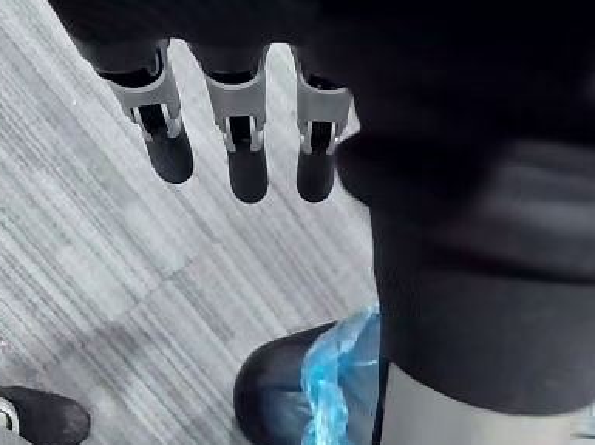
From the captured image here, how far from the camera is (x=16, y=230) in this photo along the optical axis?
0.568m

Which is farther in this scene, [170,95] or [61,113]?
[61,113]

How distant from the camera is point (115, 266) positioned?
598 mm

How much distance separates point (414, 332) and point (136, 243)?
597 mm

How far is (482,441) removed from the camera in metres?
0.059

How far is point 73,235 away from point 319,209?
0.338m

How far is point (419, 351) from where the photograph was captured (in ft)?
0.197

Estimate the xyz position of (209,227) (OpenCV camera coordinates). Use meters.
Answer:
(-0.121, 0.009, 0.656)

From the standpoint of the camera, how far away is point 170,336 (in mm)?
605

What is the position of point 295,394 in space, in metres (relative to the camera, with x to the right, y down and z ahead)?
(-0.002, 0.209, 0.553)

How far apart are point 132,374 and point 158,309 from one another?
0.273 ft

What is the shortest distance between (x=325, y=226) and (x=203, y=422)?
1.083 feet

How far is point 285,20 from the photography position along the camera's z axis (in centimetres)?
7.4

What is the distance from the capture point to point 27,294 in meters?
0.557

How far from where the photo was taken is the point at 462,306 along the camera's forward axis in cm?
5.5

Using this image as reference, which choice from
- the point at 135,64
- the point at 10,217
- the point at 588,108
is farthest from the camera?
the point at 10,217

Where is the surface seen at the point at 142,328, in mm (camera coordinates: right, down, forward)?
(-192, 134, 594)

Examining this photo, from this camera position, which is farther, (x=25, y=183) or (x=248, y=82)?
(x=25, y=183)

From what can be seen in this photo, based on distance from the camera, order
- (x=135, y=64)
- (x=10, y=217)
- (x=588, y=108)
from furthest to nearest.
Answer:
(x=10, y=217) > (x=135, y=64) > (x=588, y=108)

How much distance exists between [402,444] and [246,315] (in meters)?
0.597

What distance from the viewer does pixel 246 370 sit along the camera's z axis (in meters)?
0.631

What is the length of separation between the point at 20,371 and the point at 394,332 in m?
0.590

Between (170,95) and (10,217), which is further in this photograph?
(10,217)
